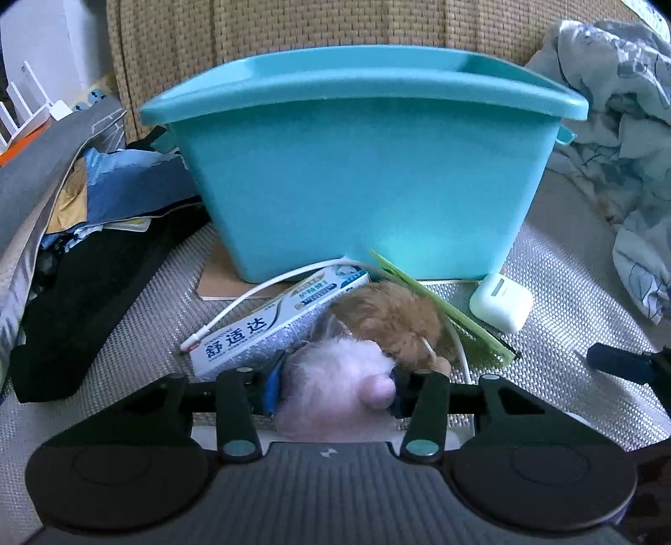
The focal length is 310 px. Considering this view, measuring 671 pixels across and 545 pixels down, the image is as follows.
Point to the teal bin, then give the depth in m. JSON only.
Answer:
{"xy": [369, 168], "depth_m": 0.157}

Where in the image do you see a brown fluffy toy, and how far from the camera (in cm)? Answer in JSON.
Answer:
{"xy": [390, 315], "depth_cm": 15.3}

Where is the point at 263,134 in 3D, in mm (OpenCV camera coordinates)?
(-34, -73, 142)

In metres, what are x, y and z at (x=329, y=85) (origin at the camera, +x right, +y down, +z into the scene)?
(-0.001, -0.082, 0.114)

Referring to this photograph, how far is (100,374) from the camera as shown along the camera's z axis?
7.38 inches

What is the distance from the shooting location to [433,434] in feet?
0.209

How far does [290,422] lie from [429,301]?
9.5 cm

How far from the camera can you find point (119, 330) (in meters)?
0.218

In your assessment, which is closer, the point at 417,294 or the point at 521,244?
the point at 417,294

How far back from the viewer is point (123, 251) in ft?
0.836

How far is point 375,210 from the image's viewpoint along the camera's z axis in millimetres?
178

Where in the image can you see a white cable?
(279, 277)

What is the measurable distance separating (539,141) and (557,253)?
0.156m

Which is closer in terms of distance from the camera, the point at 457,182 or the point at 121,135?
the point at 457,182

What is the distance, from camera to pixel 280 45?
1.142 ft

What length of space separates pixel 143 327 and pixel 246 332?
113mm

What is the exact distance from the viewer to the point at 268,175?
163 millimetres

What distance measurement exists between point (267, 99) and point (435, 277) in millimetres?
167

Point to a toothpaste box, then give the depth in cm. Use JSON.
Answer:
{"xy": [273, 327], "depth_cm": 17.3}

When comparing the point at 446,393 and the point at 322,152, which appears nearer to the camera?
the point at 446,393

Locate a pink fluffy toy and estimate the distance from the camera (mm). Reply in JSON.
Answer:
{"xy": [336, 377], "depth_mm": 114}

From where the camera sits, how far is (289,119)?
13.5 centimetres
